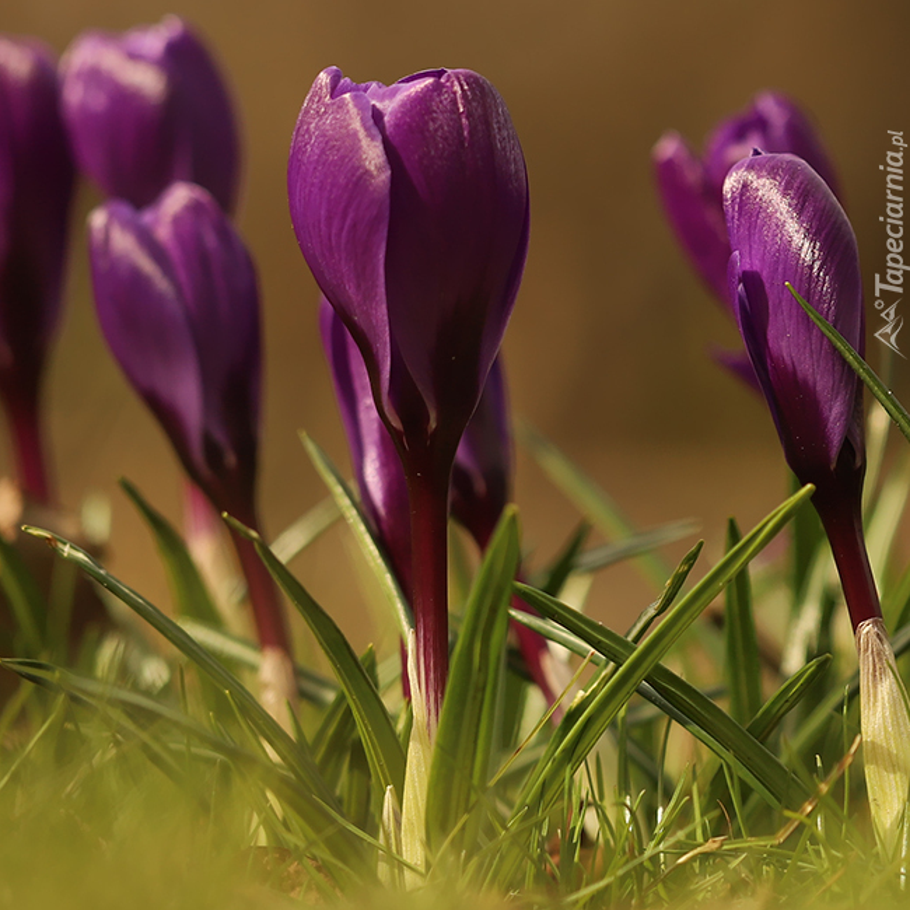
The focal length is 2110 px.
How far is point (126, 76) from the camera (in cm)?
33.8
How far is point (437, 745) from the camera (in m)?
0.217
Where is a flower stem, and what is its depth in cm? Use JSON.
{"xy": [430, 584], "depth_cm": 22.8}
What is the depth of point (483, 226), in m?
0.215
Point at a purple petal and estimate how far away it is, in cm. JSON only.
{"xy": [450, 238], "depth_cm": 21.6}
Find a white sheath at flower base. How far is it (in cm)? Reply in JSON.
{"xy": [415, 781], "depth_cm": 22.1}
